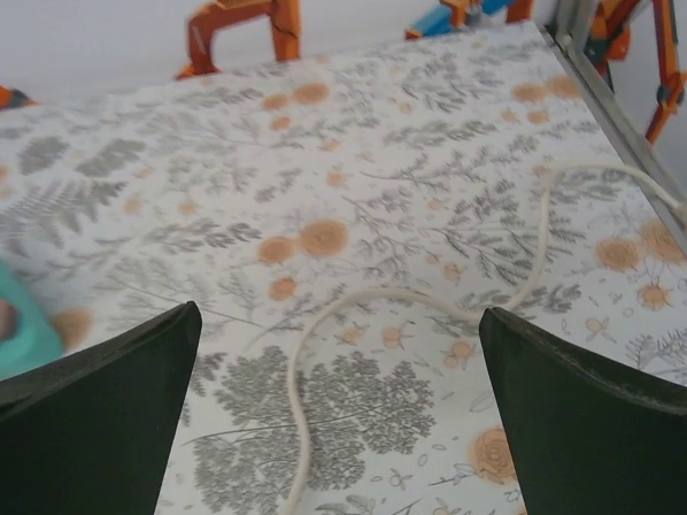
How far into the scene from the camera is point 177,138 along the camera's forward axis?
0.479m

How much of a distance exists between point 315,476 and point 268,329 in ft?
0.352

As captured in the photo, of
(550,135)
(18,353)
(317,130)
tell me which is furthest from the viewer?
(317,130)

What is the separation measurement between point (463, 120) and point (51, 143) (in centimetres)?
45.1

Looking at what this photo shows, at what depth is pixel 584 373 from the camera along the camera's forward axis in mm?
89

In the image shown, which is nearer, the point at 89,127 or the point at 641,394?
the point at 641,394

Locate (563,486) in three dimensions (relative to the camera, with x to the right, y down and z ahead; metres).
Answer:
(0.046, 0.048, 0.093)

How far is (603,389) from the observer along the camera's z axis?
0.262ft

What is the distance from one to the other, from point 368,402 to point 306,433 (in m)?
0.044

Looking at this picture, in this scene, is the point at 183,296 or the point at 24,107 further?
the point at 24,107

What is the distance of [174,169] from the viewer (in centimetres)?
45.1

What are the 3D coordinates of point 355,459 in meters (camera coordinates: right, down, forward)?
(0.007, 0.122, 0.272)

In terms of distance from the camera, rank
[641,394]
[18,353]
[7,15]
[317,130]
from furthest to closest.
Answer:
[7,15] → [317,130] → [18,353] → [641,394]

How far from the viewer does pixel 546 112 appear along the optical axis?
0.428 metres

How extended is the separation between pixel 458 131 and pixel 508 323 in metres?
0.338

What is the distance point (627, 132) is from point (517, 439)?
438mm

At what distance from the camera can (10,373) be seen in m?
0.324

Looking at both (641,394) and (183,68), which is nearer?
(641,394)

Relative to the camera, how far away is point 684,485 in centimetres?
6.1

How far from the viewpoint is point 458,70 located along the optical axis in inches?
19.04

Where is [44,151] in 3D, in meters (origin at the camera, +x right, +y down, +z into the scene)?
(-0.333, -0.118, 0.498)

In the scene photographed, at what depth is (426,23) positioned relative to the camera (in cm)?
54.9
